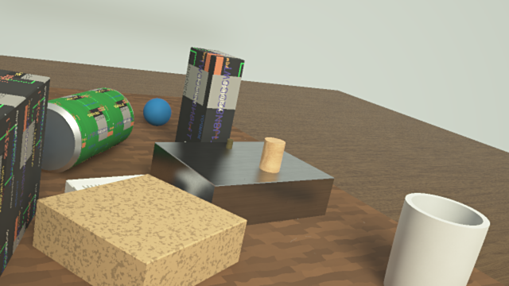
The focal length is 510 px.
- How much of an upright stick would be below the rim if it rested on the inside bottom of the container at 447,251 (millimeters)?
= 63
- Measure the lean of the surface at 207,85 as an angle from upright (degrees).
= 1
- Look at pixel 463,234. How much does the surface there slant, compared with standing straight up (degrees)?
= 1
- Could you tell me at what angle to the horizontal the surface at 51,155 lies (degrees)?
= 90
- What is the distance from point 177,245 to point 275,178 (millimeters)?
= 164
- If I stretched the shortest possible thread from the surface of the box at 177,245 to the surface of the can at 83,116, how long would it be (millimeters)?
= 80
